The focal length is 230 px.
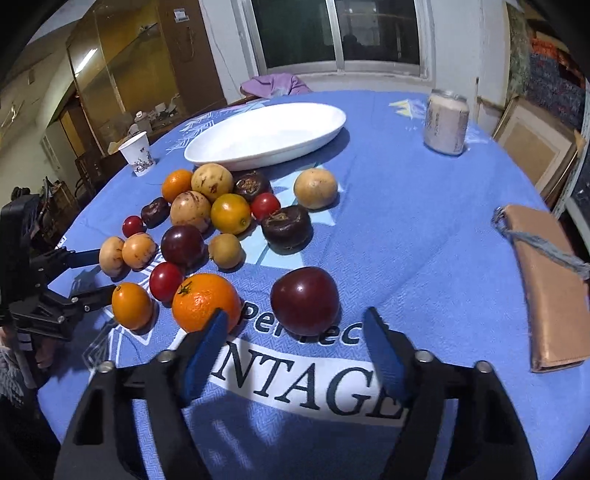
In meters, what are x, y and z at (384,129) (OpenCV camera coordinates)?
(0.148, -0.206, 0.323)

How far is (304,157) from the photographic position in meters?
0.282

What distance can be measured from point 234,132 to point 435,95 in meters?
0.352

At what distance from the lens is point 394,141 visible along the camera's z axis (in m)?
0.291

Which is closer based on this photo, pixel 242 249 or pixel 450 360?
pixel 450 360

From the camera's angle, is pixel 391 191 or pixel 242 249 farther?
pixel 391 191

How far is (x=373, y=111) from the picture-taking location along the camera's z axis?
38.8 cm

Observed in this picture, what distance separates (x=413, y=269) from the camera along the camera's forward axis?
0.150 meters

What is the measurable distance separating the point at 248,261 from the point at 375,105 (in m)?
0.461

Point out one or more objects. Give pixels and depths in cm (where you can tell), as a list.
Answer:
- drink can (446, 122): 21.6 cm
- mandarin (205, 303): 12.3 cm
- dark red plum (304, 299): 11.6 cm
- empty white oval dish (266, 133): 36.1 cm
- brown pouch (549, 295)

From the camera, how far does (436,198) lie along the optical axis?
0.644 ft

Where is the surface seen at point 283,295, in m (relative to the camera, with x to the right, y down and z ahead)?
(-0.007, 0.024, 0.121)

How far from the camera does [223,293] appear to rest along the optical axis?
0.131 metres

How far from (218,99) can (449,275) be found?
1642 mm

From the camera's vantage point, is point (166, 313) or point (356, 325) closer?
point (356, 325)

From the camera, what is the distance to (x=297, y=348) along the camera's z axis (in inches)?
5.14

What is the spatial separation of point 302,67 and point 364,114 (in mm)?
1220

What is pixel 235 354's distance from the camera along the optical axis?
0.133 meters
